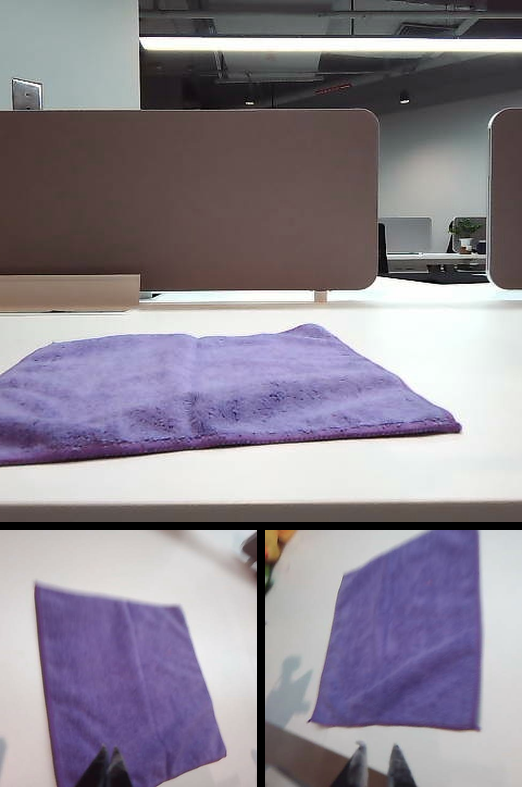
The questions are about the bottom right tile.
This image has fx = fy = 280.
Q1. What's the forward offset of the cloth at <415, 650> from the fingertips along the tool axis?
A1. 23.5 cm.

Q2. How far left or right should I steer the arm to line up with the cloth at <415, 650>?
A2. 1.6 cm right or so.

